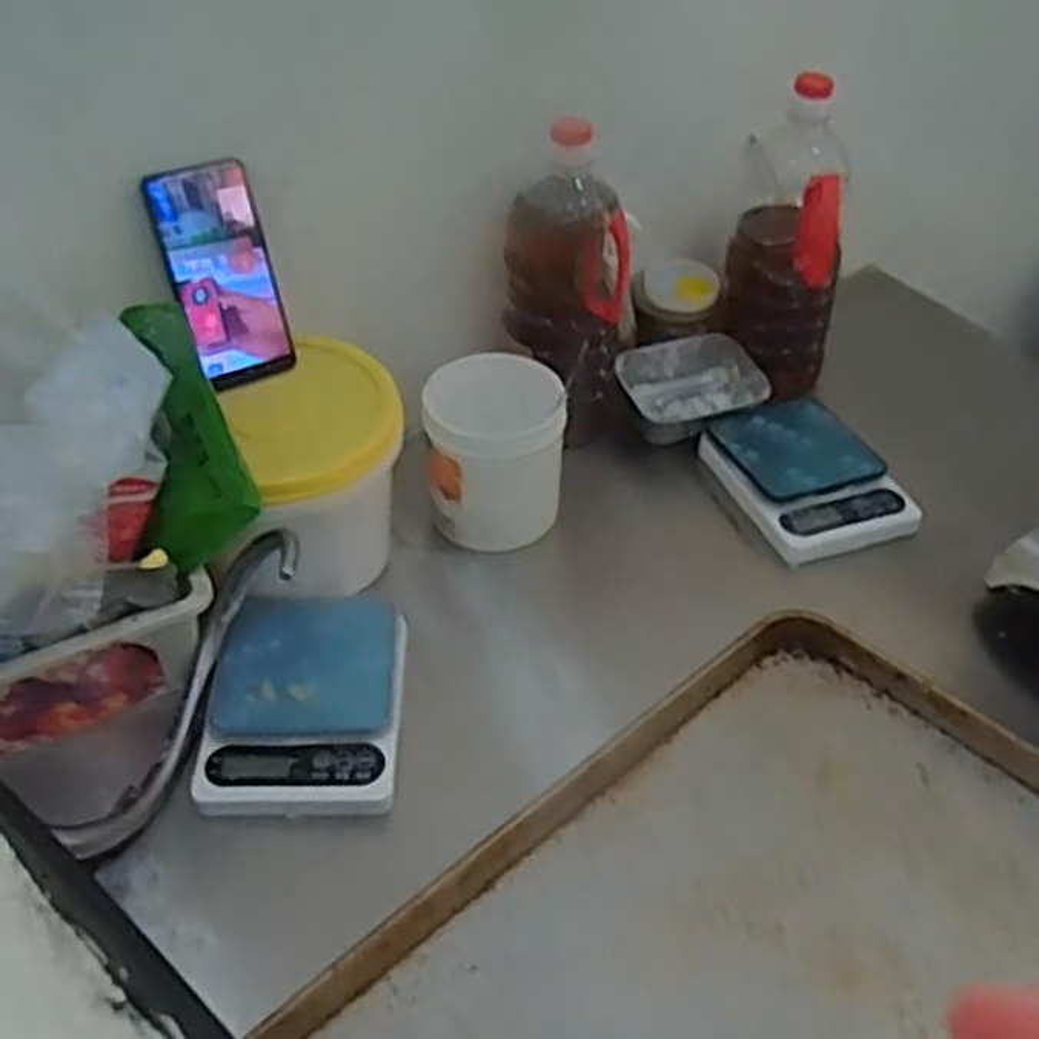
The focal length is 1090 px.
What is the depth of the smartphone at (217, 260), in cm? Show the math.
Edge pixels: (188, 166), (254, 380)
Real size across the line of sight ≈ 16.6 cm
Apparent size = √((254 − 188)² + (380 − 166)²) = 224 px
Depth = focal length × real size / apparent size = 1090 × 16.6 / 224 = 80.8 cm
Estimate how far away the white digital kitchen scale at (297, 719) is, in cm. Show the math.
Edge pixels: (297, 598), (297, 816)
Real size across the line of sight ≈ 15.7 cm
Apparent size = 816 − 598 = 218 px
Depth = focal length × real size / apparent size = 1090 × 15.7 / 218 = 78.5 cm
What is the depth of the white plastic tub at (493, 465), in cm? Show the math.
Edge pixels: (493, 353), (493, 553)
Real size across the line of sight ≈ 16.4 cm
Apparent size = 553 − 353 = 200 px
Depth = focal length × real size / apparent size = 1090 × 16.4 / 200 = 89.4 cm
